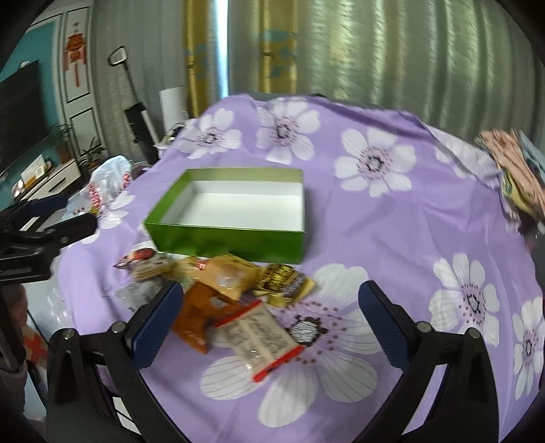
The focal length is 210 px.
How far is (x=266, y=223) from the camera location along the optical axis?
0.410m

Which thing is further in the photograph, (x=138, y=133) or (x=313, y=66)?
(x=138, y=133)

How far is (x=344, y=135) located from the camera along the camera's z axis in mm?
550

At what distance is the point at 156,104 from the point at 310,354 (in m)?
1.756

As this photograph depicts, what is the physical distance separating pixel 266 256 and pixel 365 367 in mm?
219

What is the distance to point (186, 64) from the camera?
3.186ft

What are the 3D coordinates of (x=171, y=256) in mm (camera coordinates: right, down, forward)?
(-187, 62, 345)

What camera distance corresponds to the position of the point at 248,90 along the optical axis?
3.341 feet

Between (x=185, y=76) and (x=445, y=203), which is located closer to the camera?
(x=445, y=203)

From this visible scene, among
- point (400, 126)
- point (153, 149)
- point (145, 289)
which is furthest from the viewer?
point (153, 149)

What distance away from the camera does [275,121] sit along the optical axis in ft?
2.014

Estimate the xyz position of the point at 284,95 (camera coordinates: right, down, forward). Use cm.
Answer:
(3.9, -46.0, 65.6)

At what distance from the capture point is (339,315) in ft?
0.836

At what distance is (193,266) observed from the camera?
0.966 ft

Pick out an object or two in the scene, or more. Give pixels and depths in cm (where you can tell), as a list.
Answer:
- orange packet [201,317]: 21.7 cm
- clear red-edged packet [262,337]

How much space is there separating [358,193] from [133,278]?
0.502 meters

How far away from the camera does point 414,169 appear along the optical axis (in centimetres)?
45.9

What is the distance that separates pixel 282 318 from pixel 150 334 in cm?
21.5
